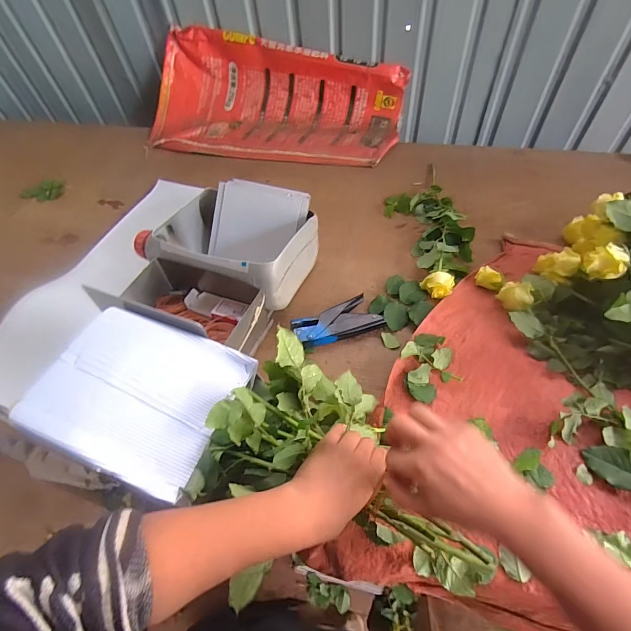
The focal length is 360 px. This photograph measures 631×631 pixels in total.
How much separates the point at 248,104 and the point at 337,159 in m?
0.393

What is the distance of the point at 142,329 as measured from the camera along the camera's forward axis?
1.446 ft

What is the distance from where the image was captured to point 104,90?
1224 mm

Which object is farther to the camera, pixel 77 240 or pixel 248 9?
pixel 248 9

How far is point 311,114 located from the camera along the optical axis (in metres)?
1.076

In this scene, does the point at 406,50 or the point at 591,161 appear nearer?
the point at 591,161

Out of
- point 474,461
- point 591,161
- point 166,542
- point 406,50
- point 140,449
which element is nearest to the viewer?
point 166,542

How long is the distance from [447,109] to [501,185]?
38.8 centimetres

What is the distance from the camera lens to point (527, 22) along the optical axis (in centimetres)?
86.2

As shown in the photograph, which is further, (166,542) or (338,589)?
(338,589)

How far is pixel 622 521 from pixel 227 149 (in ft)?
3.492

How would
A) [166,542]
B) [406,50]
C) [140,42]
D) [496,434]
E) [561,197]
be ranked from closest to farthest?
[166,542]
[496,434]
[561,197]
[406,50]
[140,42]

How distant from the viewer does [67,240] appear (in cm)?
80.5

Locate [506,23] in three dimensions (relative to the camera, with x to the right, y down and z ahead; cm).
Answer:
(46.2, -70.6, 87.2)

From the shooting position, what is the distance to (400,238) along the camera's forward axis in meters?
0.738

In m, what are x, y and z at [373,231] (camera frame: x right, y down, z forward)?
(0.122, -0.177, 0.756)

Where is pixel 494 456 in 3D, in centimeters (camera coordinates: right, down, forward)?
(14.4, 11.4, 29.0)

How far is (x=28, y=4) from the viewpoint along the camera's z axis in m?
1.047

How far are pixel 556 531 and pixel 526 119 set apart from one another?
1138 mm

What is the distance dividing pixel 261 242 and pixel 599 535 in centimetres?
62.8

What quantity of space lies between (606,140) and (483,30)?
0.480 m

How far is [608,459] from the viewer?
460mm

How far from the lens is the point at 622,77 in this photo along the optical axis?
2.964 ft
